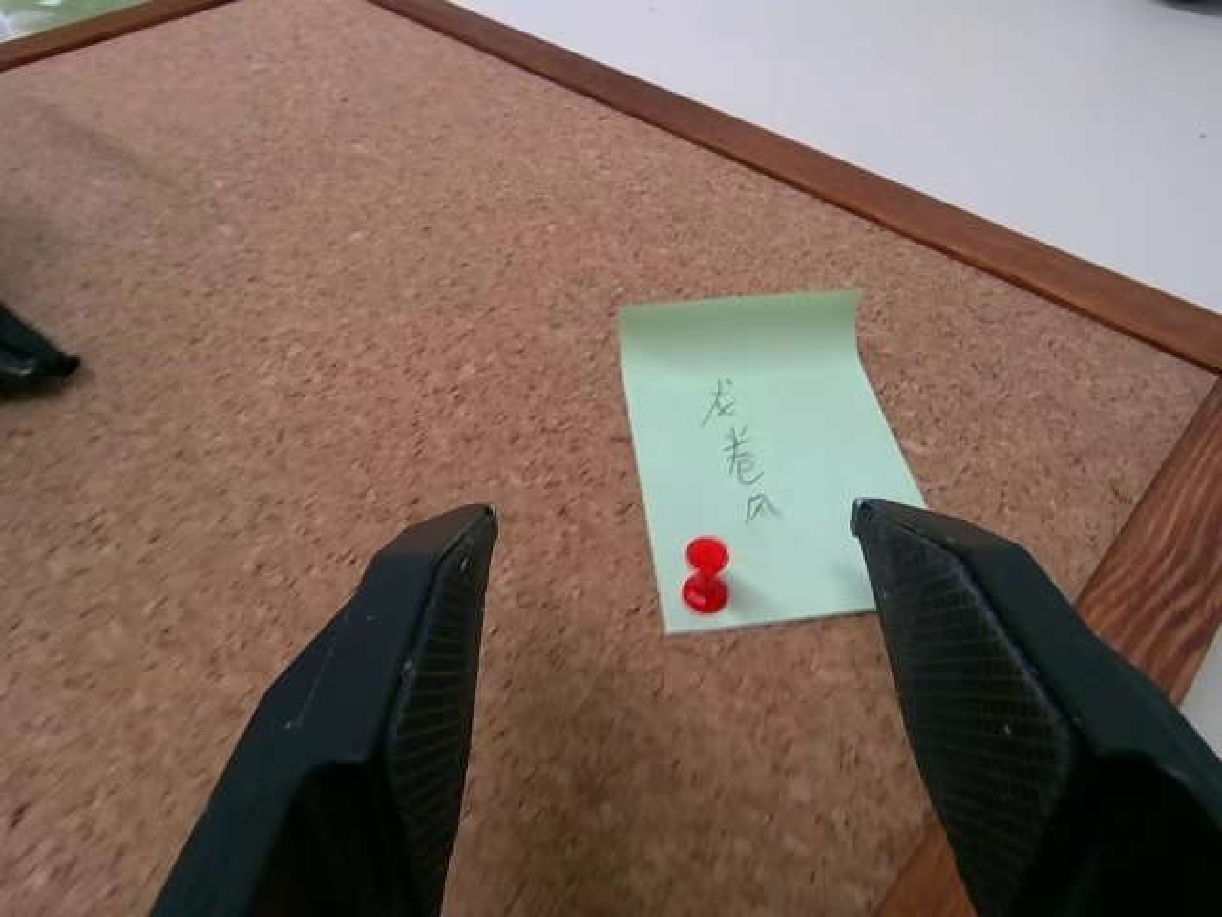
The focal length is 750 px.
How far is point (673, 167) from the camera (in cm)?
21.8
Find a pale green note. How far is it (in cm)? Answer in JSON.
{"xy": [760, 434], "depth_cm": 15.1}
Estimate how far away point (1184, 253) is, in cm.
20.8
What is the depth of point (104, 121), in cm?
24.0
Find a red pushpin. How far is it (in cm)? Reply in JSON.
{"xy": [707, 593], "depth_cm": 12.6}
